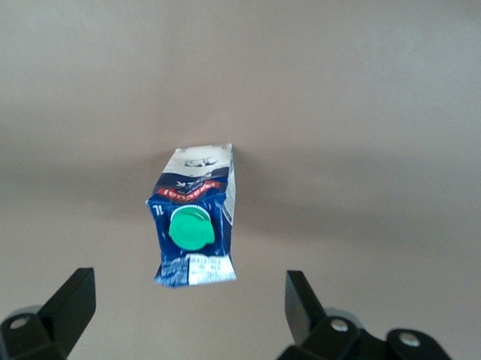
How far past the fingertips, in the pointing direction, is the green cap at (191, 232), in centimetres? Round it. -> Approximately 8 cm.
